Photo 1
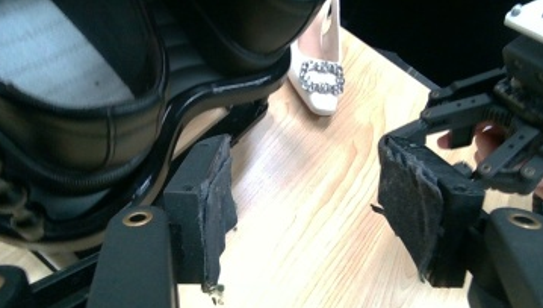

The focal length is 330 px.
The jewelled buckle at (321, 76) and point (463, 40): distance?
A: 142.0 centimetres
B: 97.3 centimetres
B
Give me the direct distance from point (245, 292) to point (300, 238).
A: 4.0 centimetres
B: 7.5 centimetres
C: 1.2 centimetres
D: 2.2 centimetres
B
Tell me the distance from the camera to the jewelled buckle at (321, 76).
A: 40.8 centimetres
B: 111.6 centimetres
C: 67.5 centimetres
A
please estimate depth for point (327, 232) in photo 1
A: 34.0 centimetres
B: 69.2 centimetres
A
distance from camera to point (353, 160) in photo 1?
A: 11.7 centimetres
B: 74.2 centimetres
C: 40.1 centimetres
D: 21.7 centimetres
C
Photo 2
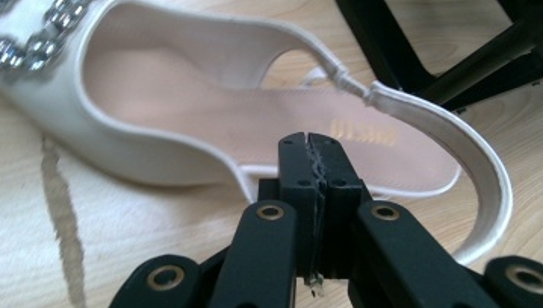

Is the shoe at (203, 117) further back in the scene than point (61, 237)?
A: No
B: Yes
B
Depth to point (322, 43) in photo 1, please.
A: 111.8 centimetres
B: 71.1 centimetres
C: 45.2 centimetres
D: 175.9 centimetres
C
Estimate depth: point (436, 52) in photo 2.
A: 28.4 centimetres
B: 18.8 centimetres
A
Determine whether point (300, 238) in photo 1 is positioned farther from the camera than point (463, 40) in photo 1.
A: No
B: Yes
A
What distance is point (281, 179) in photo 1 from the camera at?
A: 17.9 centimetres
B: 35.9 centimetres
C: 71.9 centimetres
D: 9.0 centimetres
B
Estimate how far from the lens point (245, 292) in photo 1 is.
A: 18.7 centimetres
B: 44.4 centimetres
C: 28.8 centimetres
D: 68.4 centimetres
C
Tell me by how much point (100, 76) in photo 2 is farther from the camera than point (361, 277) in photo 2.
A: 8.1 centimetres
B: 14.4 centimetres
A
